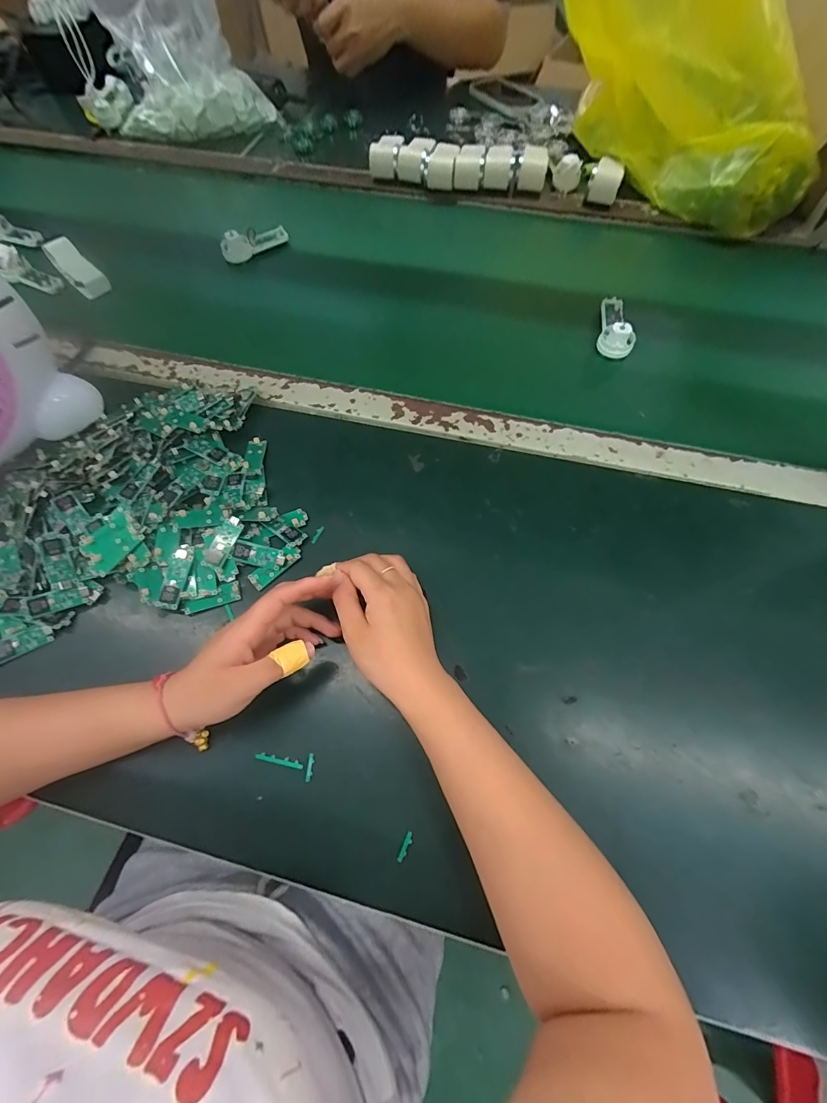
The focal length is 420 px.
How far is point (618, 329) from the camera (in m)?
0.483
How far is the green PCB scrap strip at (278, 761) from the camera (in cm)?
31.8
